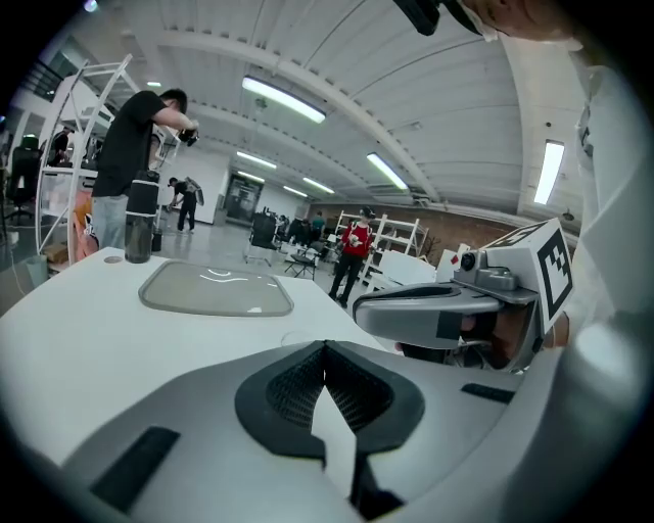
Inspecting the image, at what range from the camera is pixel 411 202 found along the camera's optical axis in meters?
3.793

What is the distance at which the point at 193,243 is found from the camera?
2.759 m

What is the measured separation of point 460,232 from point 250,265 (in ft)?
15.196

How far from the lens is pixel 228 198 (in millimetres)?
4940

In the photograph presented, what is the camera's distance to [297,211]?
18.171ft

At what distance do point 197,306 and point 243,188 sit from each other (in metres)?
6.144

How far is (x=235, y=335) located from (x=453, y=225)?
4.390m

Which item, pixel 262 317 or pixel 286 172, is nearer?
pixel 262 317

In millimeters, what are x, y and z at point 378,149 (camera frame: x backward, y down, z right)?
(-2589, -2250, 1033)

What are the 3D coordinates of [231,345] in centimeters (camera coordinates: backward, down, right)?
(-22.2, 14.3, -16.3)

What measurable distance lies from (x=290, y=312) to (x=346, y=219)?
5.259 metres

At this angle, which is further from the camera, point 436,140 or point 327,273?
point 327,273

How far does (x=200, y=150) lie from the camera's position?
3.991 metres

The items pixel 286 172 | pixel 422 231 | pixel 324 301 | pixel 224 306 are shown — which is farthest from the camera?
pixel 286 172

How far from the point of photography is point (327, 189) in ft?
16.353

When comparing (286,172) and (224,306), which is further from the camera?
(286,172)

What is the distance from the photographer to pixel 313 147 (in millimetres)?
3303

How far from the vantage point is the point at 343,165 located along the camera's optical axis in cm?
382.7

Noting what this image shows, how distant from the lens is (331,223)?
546.0 centimetres

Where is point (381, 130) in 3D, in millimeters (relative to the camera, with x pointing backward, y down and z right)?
(-1936, -2108, 874)

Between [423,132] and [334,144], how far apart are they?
190.0 centimetres

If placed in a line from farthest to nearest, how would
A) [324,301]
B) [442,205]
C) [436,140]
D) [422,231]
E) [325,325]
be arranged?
1. [422,231]
2. [442,205]
3. [436,140]
4. [324,301]
5. [325,325]

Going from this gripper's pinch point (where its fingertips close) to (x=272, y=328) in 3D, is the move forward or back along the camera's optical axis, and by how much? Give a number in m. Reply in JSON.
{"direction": "forward", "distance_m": 0.198}

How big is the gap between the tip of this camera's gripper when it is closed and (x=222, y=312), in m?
0.287

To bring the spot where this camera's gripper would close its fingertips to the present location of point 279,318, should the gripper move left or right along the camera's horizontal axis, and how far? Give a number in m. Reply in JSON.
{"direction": "left", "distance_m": 0.122}

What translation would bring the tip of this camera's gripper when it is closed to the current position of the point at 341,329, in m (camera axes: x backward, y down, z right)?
(-0.284, 0.126, 0.033)

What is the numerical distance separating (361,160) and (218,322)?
409.7 centimetres
